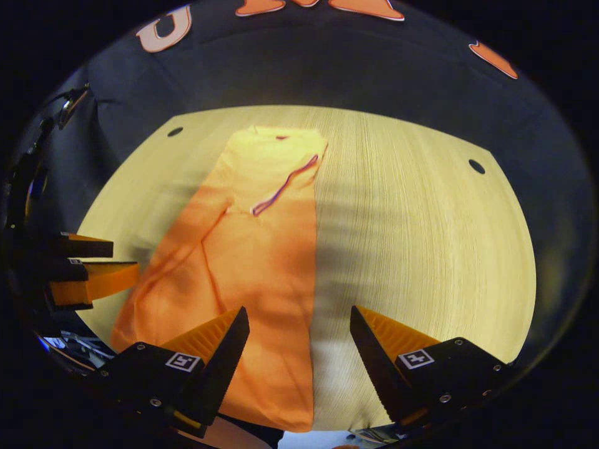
distance from camera to pixel 239,305?
=> around 199 mm
What's the z-distance of pixel 393,227 from the camera?
=> around 252 mm
Nearer to camera: pixel 138,155, or pixel 417,180?
=> pixel 417,180
